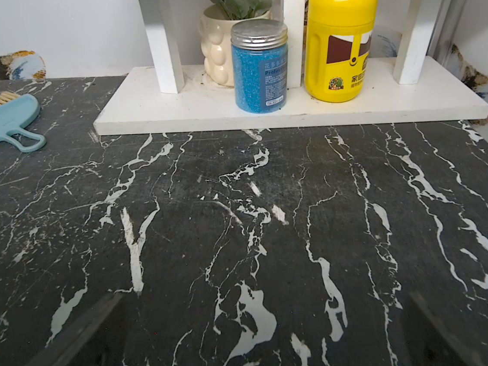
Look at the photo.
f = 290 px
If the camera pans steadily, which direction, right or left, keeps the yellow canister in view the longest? right
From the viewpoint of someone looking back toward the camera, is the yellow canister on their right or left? left
